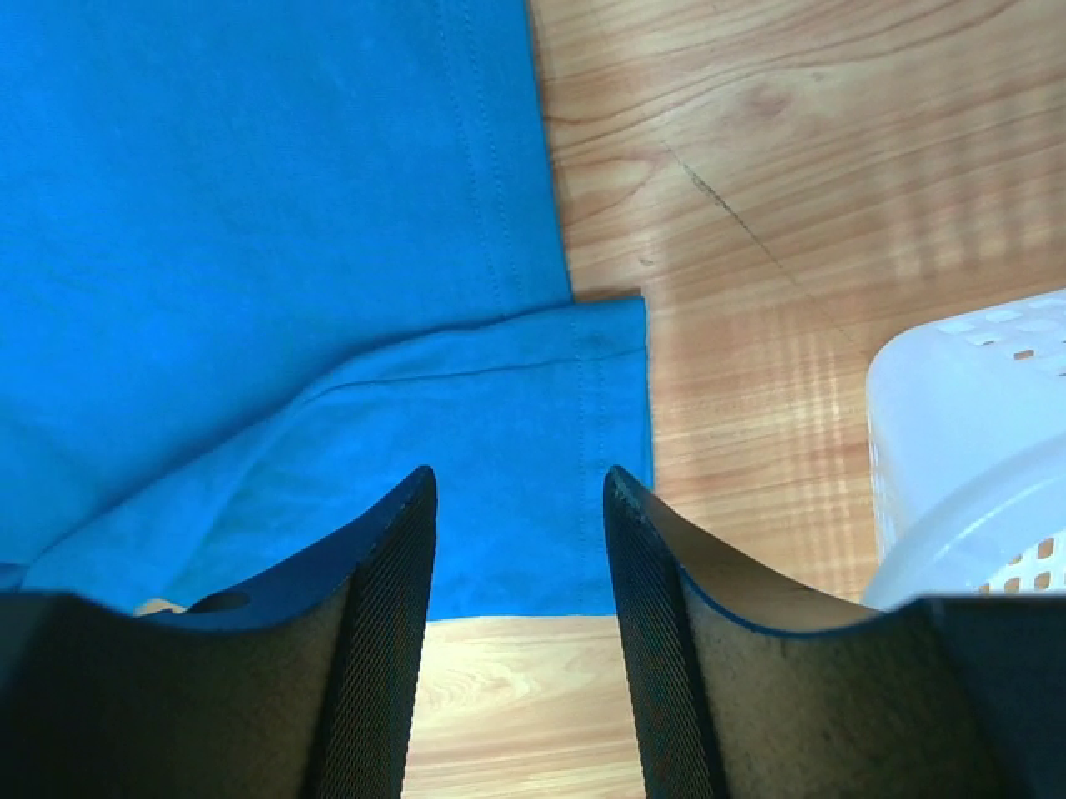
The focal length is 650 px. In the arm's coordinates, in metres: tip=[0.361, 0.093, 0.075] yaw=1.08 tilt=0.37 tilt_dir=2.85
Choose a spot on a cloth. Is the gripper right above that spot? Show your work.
Cloth: pixel (268, 195)
Spot straight below the gripper: (536, 380)
Gap right in the image ≈ -0.073 m
Gap up in the image ≈ 0.054 m
Image right, in the arm's axes = (cos(yaw), sin(yaw)) = (cos(1.08), sin(1.08)) = (0.471, 0.882)
Image up, in the arm's axes = (-sin(yaw), cos(yaw)) = (-0.882, 0.471)
Move = gap right × image right + gap up × image up = -0.073 × (0.471, 0.882) + 0.054 × (-0.882, 0.471) = (-0.082, -0.039) m
Goal = tip + move = (0.361, 0.093) + (-0.082, -0.039) = (0.279, 0.054) m
Length of the move = √((-0.082)² + (-0.039)²) = 0.091 m
Lined up (within 0.02 m)? 0.091 ≥ 0.02, so no
